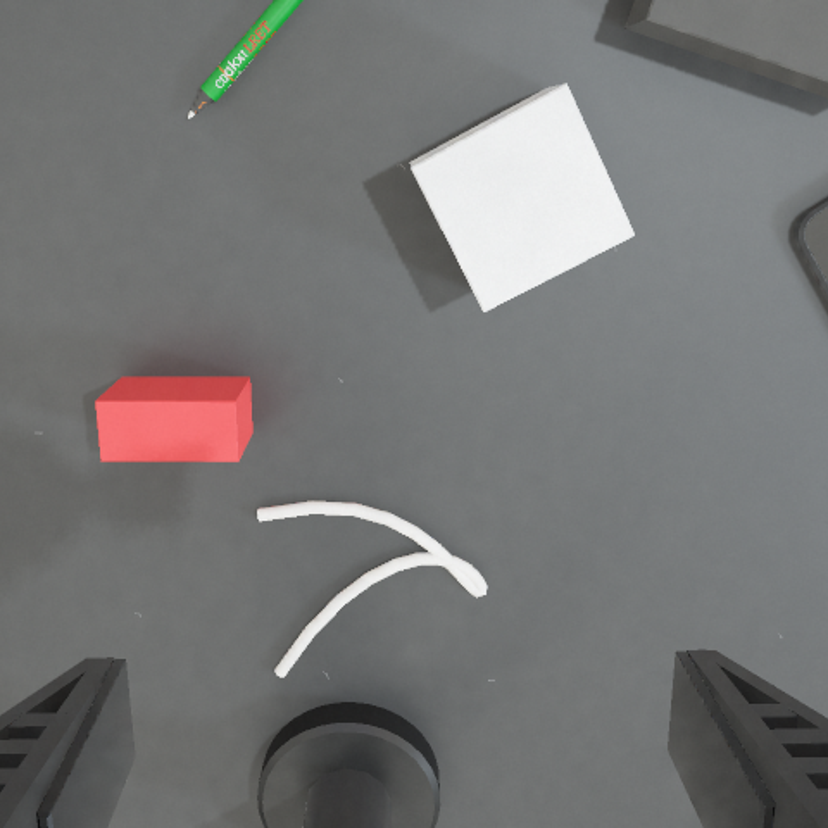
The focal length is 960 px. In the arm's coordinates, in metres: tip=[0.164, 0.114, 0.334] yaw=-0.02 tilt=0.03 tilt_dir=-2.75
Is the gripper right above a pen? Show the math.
Pen: at (244, 52)
Spot straight below the gripper: (404, 292)
Error right in the picture ≈ -0.064 m
Error up in the picture ≈ 0.098 m
Picture right, in the arm's axes = (cos(yaw), sin(yaw)) = (cos(-0.02), sin(-0.02)) = (1.000, -0.020)
Picture up, in the arm's axes = (-sin(yaw), cos(yaw)) = (0.020, 1.000)
Move = error right · picture right + error up · picture up = -0.064 · (1.000, -0.020) + 0.098 · (0.020, 1.000) = (-0.062, 0.099) m
New position = tip + move = (0.164, 0.114) + (-0.062, 0.099) = (0.102, 0.213) m
Distance to move = √((-0.062)² + 0.099²) = 0.117 m
Lined up (within 0.02 m)? 0.117 ≥ 0.02, so no
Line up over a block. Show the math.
Block: at (523, 197)
Spot straight below the gripper: (404, 292)
Error right in the picture ≈ 0.043 m
Error up in the picture ≈ 0.044 m
Picture right, in the arm's axes = (cos(yaw), sin(yaw)) = (cos(-0.02), sin(-0.02)) = (1.000, -0.020)
Picture up, in the arm's axes = (-sin(yaw), cos(yaw)) = (0.020, 1.000)
Move = error right · picture right + error up · picture up = 0.043 · (1.000, -0.020) + 0.044 · (0.020, 1.000) = (0.044, 0.043) m
New position = tip + move = (0.164, 0.114) + (0.044, 0.043) = (0.208, 0.157) m
Distance to move = √(0.044² + 0.043²) = 0.062 m
Lined up already (within 0.02 m)? 0.062 ≥ 0.02, so no
